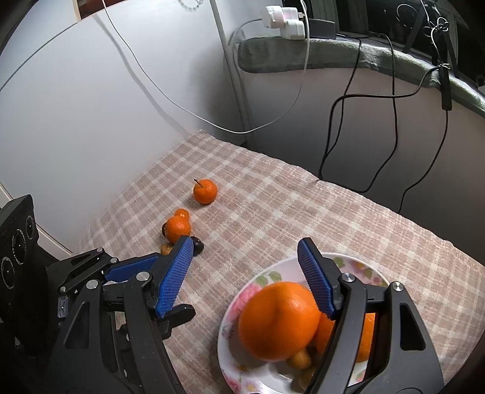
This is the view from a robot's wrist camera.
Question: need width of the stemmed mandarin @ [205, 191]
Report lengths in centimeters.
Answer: About 3.8 centimeters

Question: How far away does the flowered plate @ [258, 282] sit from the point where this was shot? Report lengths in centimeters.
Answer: About 16.5 centimeters

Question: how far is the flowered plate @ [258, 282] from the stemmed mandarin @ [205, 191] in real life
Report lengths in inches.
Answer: About 6.1 inches

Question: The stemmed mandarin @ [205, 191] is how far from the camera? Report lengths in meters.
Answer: About 0.270 meters

